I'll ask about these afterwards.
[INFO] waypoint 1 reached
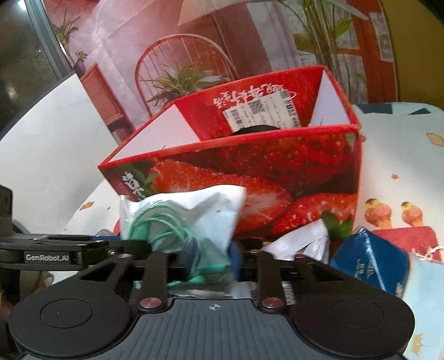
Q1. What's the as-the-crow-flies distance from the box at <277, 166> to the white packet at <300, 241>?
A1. Just about 2.8 inches.

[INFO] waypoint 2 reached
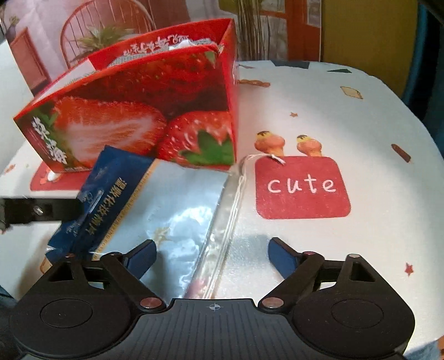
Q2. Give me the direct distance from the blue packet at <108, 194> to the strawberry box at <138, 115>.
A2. Somewhere around 3.1 inches.

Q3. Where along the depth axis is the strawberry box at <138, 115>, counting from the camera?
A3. Estimated at 6.9 inches.

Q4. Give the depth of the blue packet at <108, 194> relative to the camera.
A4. Its depth is about 6.9 inches.

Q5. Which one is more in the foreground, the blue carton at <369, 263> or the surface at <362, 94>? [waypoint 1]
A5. Should be the blue carton at <369, 263>.

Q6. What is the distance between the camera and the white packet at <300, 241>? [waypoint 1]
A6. About 6.7 inches from the camera.

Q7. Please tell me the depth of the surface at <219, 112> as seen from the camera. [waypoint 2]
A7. 6.6 inches or so.

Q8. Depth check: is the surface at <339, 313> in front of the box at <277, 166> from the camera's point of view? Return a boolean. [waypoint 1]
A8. true

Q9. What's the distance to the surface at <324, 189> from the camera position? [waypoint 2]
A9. The depth is 7.2 inches.

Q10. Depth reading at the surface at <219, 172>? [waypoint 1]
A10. Somewhere near 7.0 inches.

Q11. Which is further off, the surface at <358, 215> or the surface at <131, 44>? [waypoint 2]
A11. The surface at <131, 44> is deeper.

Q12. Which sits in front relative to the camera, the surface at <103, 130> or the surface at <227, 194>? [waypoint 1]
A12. That's the surface at <227, 194>.

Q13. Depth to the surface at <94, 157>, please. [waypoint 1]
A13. It's 43.7 inches away.

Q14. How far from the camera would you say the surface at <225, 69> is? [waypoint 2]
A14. Roughly 5.4 inches.

